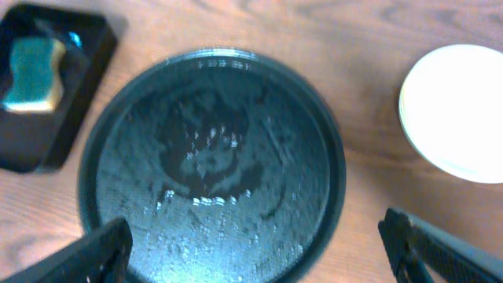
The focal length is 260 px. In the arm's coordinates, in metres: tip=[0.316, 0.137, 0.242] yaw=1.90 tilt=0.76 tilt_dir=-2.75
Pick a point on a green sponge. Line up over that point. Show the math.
Green sponge: pixel (35, 93)
Going straight down, the gripper lands at: (261, 230)
Error right in the picture ≈ -0.338 m
Error up in the picture ≈ 0.192 m
Picture right, in the arm's axes = (cos(yaw), sin(yaw)) = (cos(1.90), sin(1.90)) = (-0.323, 0.946)
Picture up, in the arm's axes = (-sin(yaw), cos(yaw)) = (-0.946, -0.323)
Move = error right · picture right + error up · picture up = -0.338 · (-0.323, 0.946) + 0.192 · (-0.946, -0.323) = (-0.072, -0.382) m
Target = tip + move = (0.316, 0.137) + (-0.072, -0.382) = (0.244, -0.245) m
Length of the move = √((-0.072)² + (-0.382)²) = 0.389 m
Already lined up (within 0.02 m)? 0.389 ≥ 0.02, so no
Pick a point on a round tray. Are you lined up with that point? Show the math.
Round tray: pixel (212, 163)
Going straight down, the gripper lands at: (261, 230)
Error right in the picture ≈ -0.068 m
Error up in the picture ≈ 0.089 m
Picture right, in the arm's axes = (cos(yaw), sin(yaw)) = (cos(1.90), sin(1.90)) = (-0.323, 0.946)
Picture up, in the arm's axes = (-sin(yaw), cos(yaw)) = (-0.946, -0.323)
Move = error right · picture right + error up · picture up = -0.068 · (-0.323, 0.946) + 0.089 · (-0.946, -0.323) = (-0.062, -0.093) m
Target = tip + move = (0.316, 0.137) + (-0.062, -0.093) = (0.254, 0.044) m
Length of the move = √((-0.062)² + (-0.093)²) = 0.112 m
Lined up (within 0.02 m)? 0.112 ≥ 0.02, so no
